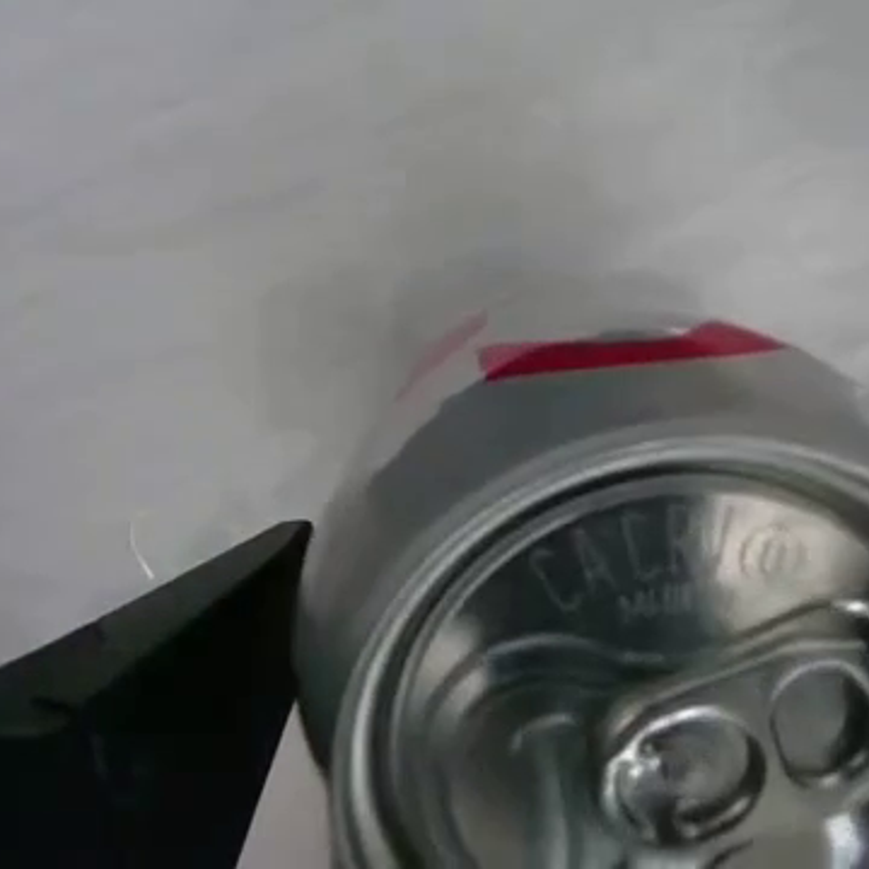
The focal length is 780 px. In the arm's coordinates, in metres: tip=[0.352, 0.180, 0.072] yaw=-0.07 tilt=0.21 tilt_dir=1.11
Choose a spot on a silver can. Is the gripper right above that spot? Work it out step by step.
Silver can: at (657, 650)
Spot straight below the gripper: (590, 569)
Offset right in the image ≈ -0.002 m
Offset up in the image ≈ 0.008 m (as if seen from straight overhead; perspective puts the point's pixel below the landing spot)
Image right, in the arm's axes = (cos(yaw), sin(yaw)) = (cos(-0.07), sin(-0.07)) = (0.998, -0.070)
Image up, in the arm's axes = (-sin(yaw), cos(yaw)) = (0.070, 0.998)
Move = offset right × image right + offset up × image up = -0.002 × (0.998, -0.070) + 0.008 × (0.070, 0.998) = (-0.001, 0.008) m
Goal = tip + move = (0.352, 0.180) + (-0.001, 0.008) = (0.351, 0.188) m
Distance to move = √((-0.001)² + 0.008²) = 0.008 m
Lined up (within 0.02 m)? 0.008 < 0.02, so yes
